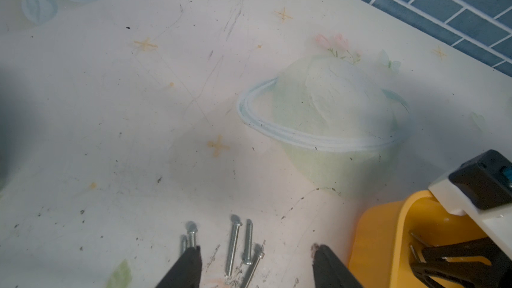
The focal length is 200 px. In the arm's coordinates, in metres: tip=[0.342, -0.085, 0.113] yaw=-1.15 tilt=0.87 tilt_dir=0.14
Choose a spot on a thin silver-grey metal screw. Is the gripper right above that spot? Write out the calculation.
Thin silver-grey metal screw: at (236, 222)
Where the gripper would land: (223, 232)
Error right in the picture ≈ 0.012 m
Error up in the picture ≈ 0.008 m
Picture right, in the arm's axes = (cos(yaw), sin(yaw)) = (cos(-1.15), sin(-1.15)) = (0.408, -0.913)
Picture up, in the arm's axes = (-sin(yaw), cos(yaw)) = (0.913, 0.408)
Move = error right * picture right + error up * picture up = 0.012 * (0.408, -0.913) + 0.008 * (0.913, 0.408) = (0.012, -0.008) m
New position = tip + move = (0.342, -0.085) + (0.012, -0.008) = (0.354, -0.093) m
Length of the move = sqrt(0.012^2 + (-0.008)^2) = 0.014 m
Lined up (within 0.02 m)? 0.014 < 0.02, so yes
